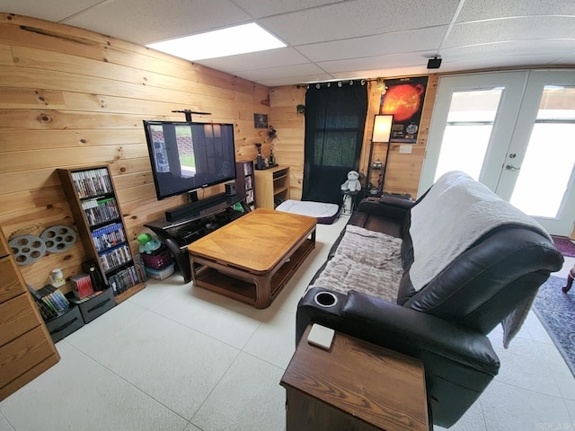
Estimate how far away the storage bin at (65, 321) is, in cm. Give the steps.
Edge pixels: (49, 334), (81, 313)
Physical size ≈ 26.6 cm
Apparent size = √((81 - 49)² + (334 - 313)²) = 38 px
Focal length ≈ 230 px
Depth = focal length · physical size / apparent size = 230 · 26.6 / 38 = 161.0 cm
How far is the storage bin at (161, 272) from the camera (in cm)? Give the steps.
Edge pixels: (145, 274), (174, 271)
Physical size ≈ 28.7 cm
Apparent size = √((174 - 145)² + (274 - 271)²) = 29 px
Depth = focal length · physical size / apparent size = 230 · 28.7 / 29 = 227.6 cm
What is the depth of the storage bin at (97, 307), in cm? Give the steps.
Edge pixels: (81, 314), (114, 296)
Physical size ≈ 30.1 cm
Apparent size = √((114 - 81)² + (314 - 296)²) = 38 px
Depth = focal length · physical size / apparent size = 230 · 30.1 / 38 = 182.2 cm
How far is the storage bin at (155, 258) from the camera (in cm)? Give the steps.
Edge pixels: (143, 262), (172, 255)
Physical size ≈ 29.3 cm
Apparent size = √((172 - 143)² + (262 - 255)²) = 30 px
Depth = focal length · physical size / apparent size = 230 · 29.3 / 30 = 224.6 cm
